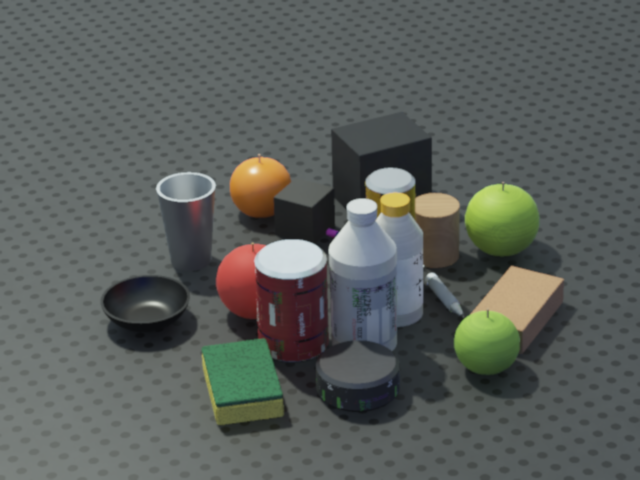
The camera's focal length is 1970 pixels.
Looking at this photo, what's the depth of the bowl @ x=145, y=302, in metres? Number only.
2.15
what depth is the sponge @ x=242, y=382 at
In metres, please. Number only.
1.97
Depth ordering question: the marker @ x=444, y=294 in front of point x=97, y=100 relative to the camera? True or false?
true
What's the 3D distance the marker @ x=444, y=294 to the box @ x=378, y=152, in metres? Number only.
0.21
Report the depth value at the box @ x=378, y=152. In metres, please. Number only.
2.25
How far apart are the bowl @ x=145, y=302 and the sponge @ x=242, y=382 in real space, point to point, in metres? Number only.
0.22
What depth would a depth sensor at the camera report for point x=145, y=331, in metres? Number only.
2.09
